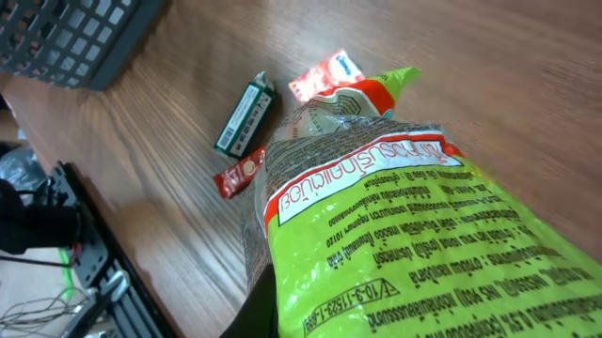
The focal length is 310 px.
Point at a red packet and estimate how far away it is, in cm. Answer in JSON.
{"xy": [324, 77], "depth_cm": 32.8}
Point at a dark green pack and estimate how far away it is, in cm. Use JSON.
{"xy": [243, 116], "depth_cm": 35.9}
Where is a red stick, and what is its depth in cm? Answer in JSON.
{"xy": [236, 174], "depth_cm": 37.6}
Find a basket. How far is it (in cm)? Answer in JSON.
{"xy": [66, 33], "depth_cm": 45.1}
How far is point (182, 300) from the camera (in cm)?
38.4
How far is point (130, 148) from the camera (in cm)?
48.7
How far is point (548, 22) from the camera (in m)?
0.274
